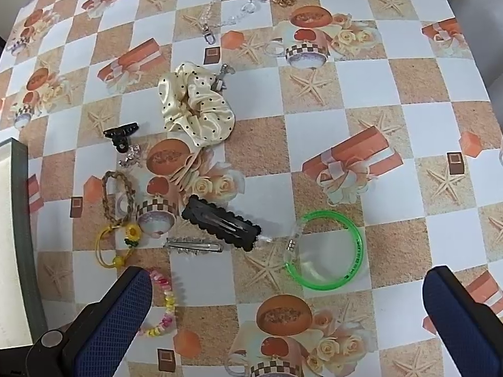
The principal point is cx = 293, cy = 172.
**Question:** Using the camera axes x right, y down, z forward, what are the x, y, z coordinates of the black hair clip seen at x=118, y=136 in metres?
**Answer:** (-0.191, -0.048, 0.329)

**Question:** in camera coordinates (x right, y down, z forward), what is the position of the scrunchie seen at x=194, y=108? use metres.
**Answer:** (-0.098, -0.074, 0.326)

